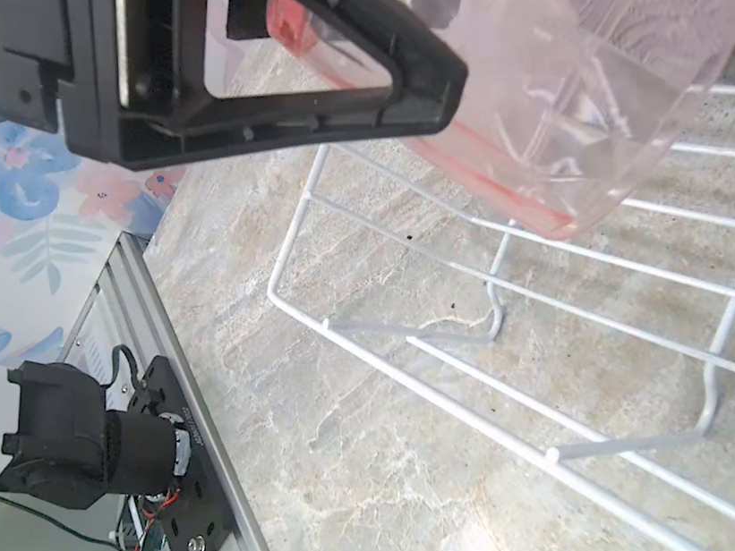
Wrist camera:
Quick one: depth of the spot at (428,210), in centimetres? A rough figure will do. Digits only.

39

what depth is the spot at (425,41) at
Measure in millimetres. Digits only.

132

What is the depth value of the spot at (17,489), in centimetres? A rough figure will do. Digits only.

41

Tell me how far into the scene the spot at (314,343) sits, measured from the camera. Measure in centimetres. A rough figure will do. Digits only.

43

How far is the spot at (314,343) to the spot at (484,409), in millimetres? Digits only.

151

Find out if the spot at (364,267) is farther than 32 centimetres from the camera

Yep.

